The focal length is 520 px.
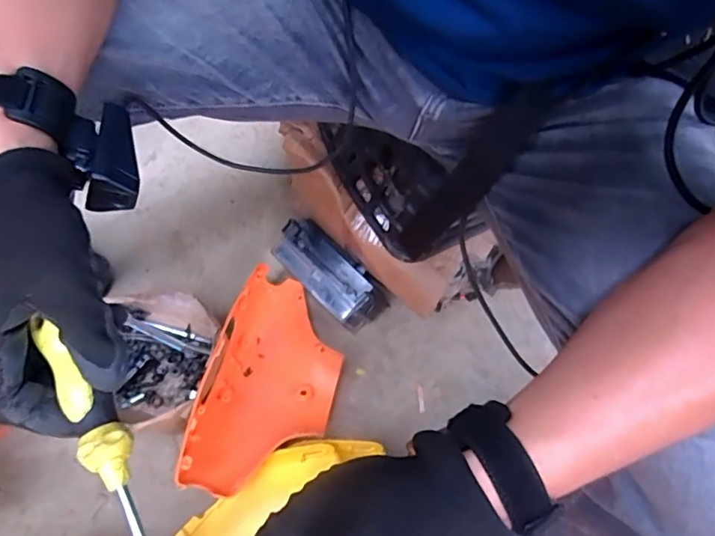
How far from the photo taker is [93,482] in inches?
26.09

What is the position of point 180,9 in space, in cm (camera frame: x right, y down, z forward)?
(-13.4, -19.6, 38.9)

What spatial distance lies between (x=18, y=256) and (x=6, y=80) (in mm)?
103

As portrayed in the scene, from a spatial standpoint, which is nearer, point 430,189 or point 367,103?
point 367,103

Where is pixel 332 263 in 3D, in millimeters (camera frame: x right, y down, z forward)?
(-38, -7, 761)

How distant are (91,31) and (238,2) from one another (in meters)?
0.11

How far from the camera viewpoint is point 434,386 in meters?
0.76

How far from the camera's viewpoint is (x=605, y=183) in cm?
37.1

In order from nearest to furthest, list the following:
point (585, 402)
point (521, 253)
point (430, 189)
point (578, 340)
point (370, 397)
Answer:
1. point (585, 402)
2. point (578, 340)
3. point (521, 253)
4. point (430, 189)
5. point (370, 397)

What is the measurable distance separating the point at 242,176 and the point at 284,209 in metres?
0.09

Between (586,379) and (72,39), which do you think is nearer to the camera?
(586,379)

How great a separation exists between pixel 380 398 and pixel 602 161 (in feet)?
1.57

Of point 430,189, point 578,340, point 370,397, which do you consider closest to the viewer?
point 578,340

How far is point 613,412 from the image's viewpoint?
24.7 cm

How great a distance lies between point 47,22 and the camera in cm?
29.7

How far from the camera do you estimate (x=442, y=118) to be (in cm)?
40.7

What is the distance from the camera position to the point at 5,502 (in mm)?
655

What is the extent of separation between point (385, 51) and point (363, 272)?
40.5 cm

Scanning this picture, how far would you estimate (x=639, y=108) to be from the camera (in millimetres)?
377

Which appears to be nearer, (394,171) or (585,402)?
(585,402)

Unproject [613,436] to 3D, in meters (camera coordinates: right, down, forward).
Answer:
(0.117, 0.077, 0.245)

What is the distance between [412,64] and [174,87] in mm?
197

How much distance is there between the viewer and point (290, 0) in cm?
40.4
